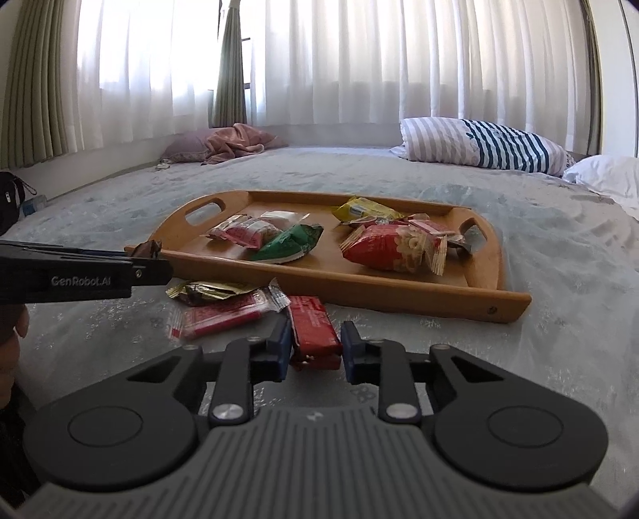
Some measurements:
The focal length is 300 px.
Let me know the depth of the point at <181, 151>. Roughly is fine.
51 inches
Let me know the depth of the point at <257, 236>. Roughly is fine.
11 inches
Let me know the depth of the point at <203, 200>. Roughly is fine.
15 inches
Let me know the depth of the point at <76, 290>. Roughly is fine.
4 inches
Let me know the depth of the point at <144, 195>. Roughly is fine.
24 inches
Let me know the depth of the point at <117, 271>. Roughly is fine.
5 inches
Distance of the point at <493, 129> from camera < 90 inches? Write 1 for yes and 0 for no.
1
